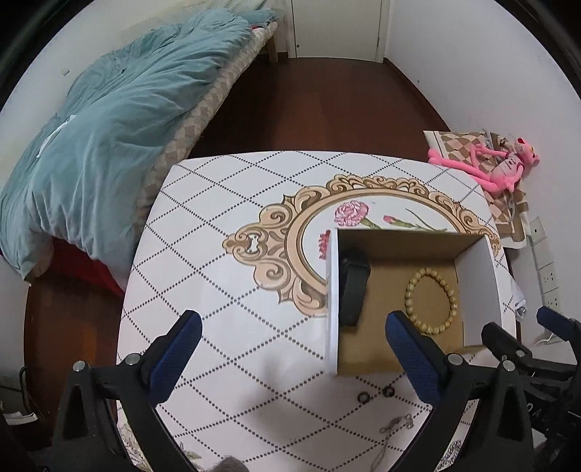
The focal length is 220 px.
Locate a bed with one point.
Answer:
(109, 120)

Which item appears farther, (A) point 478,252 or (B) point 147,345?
(B) point 147,345

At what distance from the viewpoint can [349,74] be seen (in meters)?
1.375

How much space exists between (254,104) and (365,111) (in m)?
0.687

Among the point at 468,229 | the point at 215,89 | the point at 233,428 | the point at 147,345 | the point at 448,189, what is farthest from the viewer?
the point at 215,89

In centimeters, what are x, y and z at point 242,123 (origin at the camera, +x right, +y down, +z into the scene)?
(-27.8, -68.6, 109.0)

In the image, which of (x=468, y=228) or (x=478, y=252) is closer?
(x=478, y=252)

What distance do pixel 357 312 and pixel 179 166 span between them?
360mm

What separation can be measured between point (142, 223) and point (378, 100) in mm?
1517

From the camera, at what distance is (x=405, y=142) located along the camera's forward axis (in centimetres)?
98.3

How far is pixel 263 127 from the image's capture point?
1062 millimetres

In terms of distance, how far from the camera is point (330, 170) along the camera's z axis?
0.309 metres

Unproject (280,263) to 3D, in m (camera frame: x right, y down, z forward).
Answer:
(-0.014, 0.019, 0.253)

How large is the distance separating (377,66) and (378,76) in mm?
333

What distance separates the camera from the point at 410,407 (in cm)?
17.1

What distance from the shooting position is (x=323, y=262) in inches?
9.88

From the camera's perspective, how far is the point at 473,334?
178 millimetres

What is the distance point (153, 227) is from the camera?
0.940 ft
